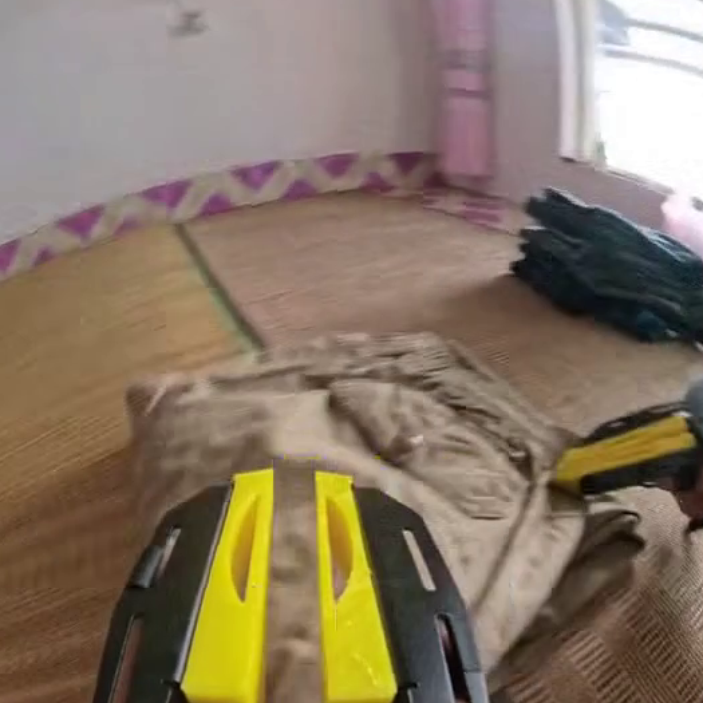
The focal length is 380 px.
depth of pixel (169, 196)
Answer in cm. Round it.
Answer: about 207cm
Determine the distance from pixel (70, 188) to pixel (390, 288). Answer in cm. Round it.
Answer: about 198cm
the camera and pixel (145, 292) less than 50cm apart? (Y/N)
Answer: N
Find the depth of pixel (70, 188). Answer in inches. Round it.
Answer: about 68in
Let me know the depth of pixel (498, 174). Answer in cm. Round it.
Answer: about 248cm
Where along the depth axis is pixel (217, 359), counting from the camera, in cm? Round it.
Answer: about 68cm
